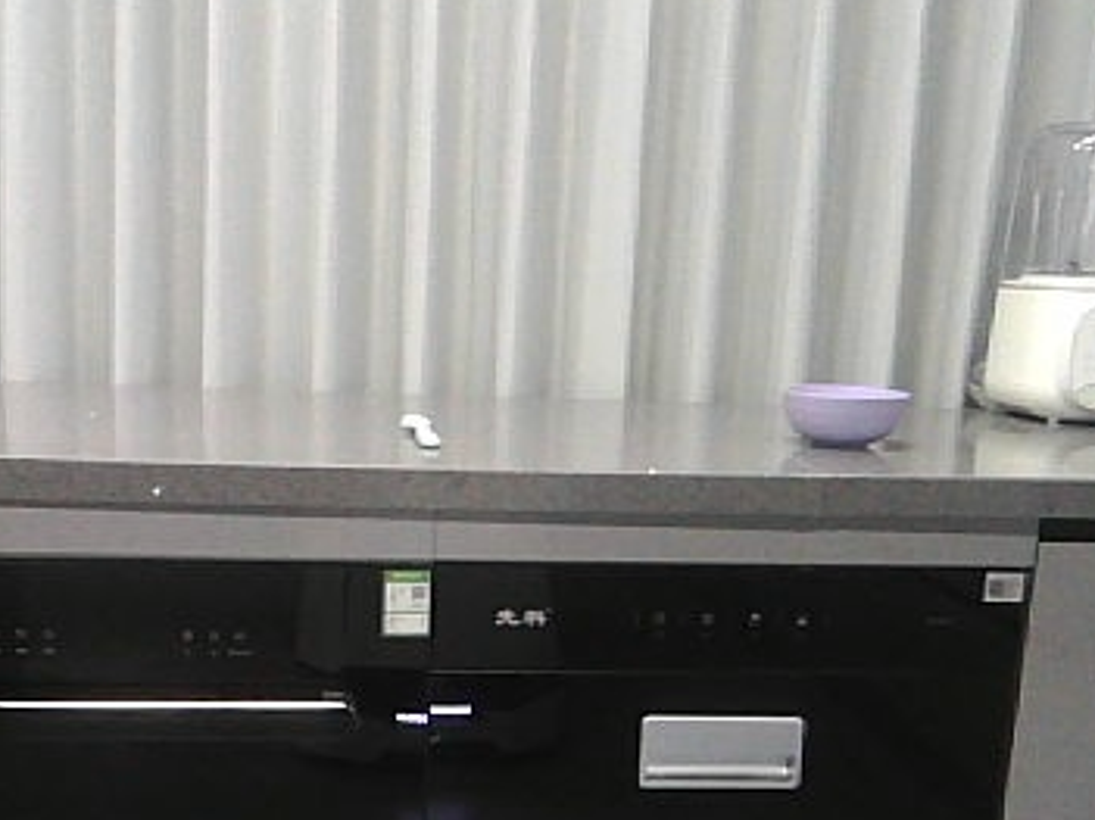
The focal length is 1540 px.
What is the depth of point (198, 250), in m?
1.960
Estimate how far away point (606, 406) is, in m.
1.907
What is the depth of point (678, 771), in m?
1.510
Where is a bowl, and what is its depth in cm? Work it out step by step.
Location: (834, 416)
Edges: (787, 414), (900, 414)
Span in the image = 900 - 787 = 113 px
Real span: about 11.2 cm
Depth = focal length * real span / span in the image = 1540 * 11.2 / 113 = 152.6 cm
